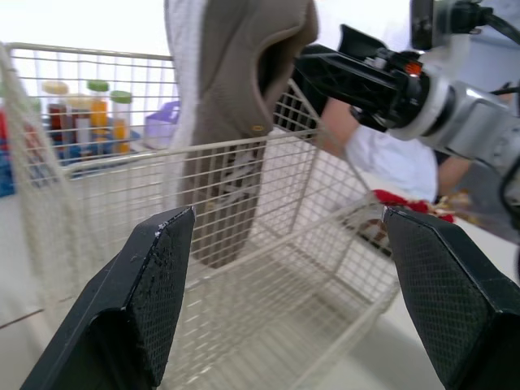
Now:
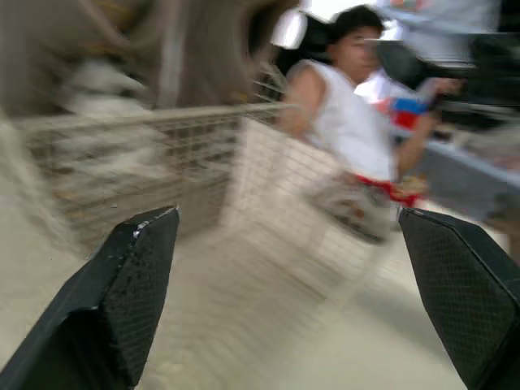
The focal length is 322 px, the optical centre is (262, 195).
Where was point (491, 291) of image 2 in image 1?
on the gripper
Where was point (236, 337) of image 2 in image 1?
[258, 356]
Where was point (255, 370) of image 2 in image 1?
[275, 389]
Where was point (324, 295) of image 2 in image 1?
[347, 317]
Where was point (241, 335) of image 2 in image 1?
[263, 353]
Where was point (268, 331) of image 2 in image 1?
[290, 351]
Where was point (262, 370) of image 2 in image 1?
out of view
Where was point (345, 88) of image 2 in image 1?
hidden
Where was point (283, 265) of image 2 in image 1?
[308, 286]
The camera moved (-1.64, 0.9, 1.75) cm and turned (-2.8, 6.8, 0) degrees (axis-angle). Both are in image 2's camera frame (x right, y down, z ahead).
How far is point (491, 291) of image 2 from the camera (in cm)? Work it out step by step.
Match in image 1: it moves with the camera, so can't triangulate
Depth ~ 6.1 cm
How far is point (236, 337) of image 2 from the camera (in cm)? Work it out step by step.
Match in image 1: (258, 356)
Lens distortion: small
Corrected for the turn = (258, 356) rotated by (2.8, -6.8, 0) degrees = (220, 338)
Disparity in x = 220 - 236 = -16 px
Pixels from centre = 220 - 262 = -42 px
Depth = (focal length * move right - pixels from centre * move ahead) / disparity = (322 * (-1.64) - (-42) * 1.75) / (-16) = (-528.08 - (-73.5)) / (-16) = -454.58 / (-16) = 28.4 cm
